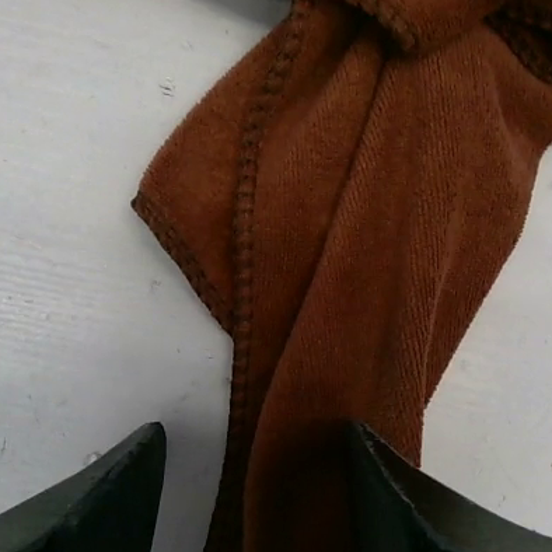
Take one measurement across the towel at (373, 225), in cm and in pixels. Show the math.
True size ≈ 9.3 cm
Opposite edges: (217, 83), (473, 316)
Apparent size = √((473 - 217)² + (316 - 83)²) = 346 px
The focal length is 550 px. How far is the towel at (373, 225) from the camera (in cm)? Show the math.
Distance from the camera = focal length × true size / apparent size = 550 × 9.3 / 346 = 14.8 cm
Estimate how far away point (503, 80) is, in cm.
14.4
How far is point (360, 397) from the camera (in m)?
0.138
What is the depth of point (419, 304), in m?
0.139
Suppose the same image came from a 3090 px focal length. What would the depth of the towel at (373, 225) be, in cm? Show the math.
Distance from the camera = focal length × true size / apparent size = 3090 × 9.3 / 346 = 83.1 cm
